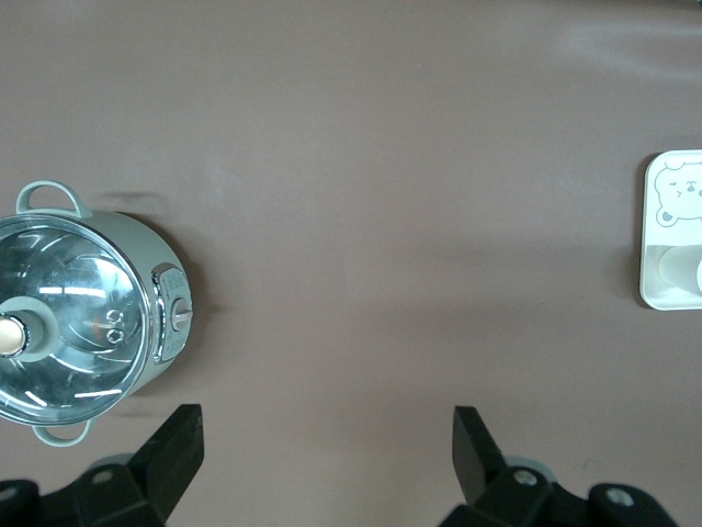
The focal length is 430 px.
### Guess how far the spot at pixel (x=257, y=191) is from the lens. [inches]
23.1 inches from the camera.

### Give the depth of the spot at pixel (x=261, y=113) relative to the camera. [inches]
22.6 inches or so.

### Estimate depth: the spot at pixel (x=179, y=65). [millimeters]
I'd say 567 millimeters.

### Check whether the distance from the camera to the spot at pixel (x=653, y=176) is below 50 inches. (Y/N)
Y

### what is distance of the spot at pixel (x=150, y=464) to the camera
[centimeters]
It's 11.5 centimeters away.

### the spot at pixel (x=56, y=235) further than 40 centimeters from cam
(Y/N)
Y

